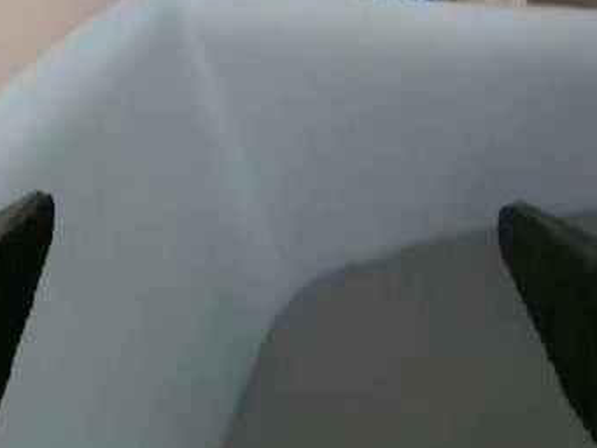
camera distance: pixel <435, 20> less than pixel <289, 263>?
Yes
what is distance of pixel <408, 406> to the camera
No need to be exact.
0.62 m from the camera.
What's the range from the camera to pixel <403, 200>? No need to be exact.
That's 0.72 m.
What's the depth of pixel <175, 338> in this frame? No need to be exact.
Roughly 0.62 m.
